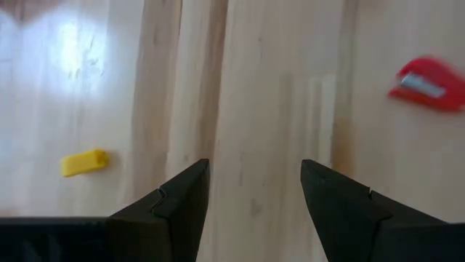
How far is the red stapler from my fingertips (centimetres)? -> 11.7 cm
